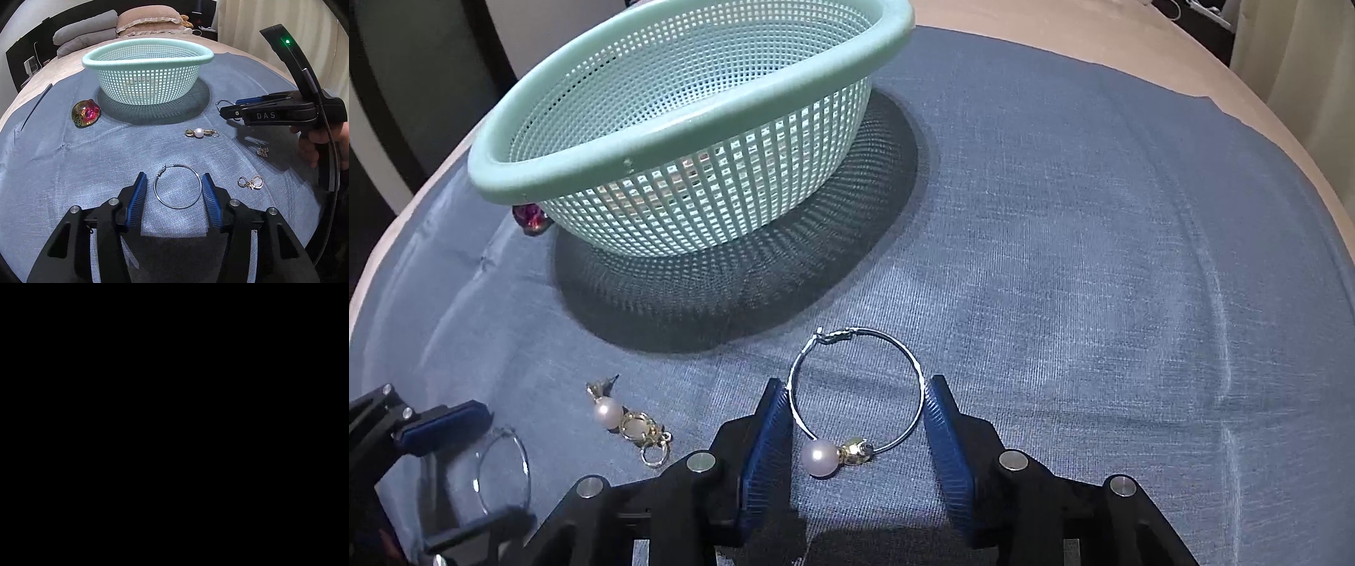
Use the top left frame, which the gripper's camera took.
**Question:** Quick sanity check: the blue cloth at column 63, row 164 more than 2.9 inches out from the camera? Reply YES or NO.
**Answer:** YES.

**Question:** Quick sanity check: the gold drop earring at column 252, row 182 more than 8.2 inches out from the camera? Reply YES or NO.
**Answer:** NO.

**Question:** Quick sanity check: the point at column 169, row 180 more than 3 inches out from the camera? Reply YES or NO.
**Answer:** YES.

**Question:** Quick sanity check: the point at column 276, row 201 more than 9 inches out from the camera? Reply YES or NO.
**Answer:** NO.

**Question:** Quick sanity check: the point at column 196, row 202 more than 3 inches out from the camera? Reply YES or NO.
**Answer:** YES.

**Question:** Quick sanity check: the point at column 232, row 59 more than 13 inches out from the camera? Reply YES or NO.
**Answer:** YES.

